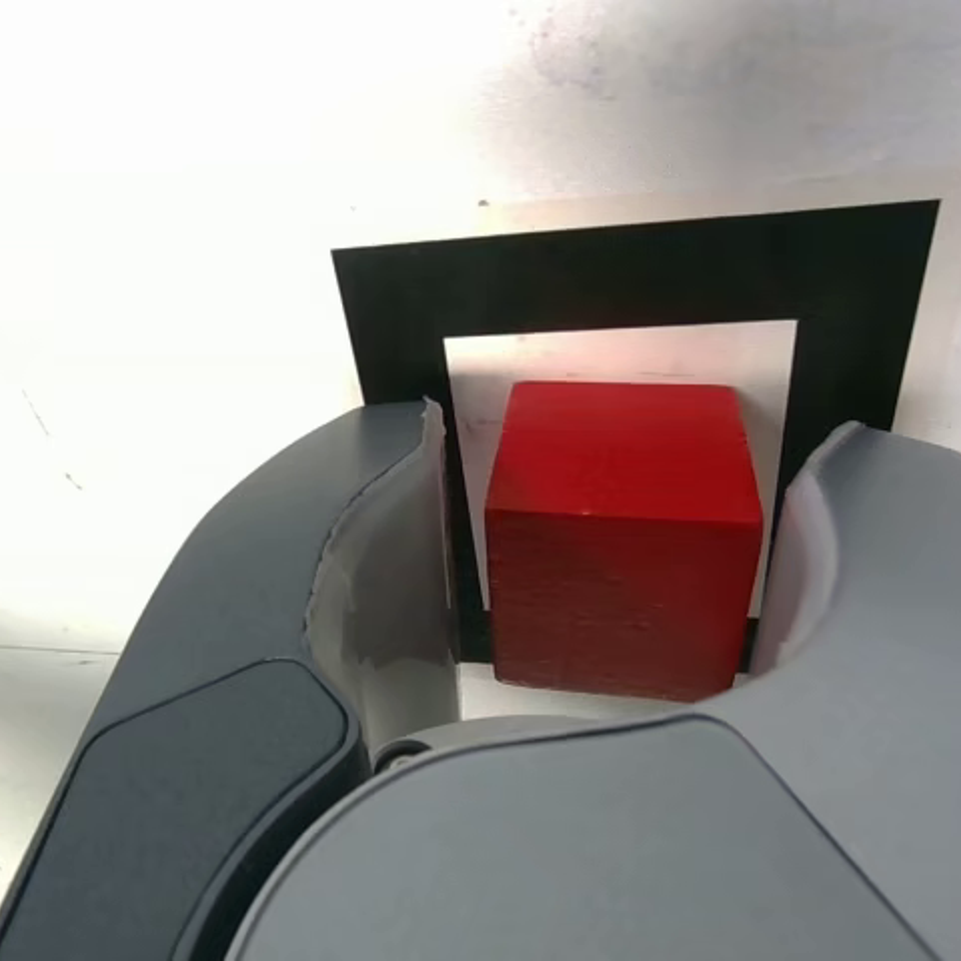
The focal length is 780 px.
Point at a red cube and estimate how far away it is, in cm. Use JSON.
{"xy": [623, 519], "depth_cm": 11.4}
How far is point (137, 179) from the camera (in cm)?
13.9
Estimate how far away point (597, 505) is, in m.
0.116
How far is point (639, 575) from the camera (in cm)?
11.8
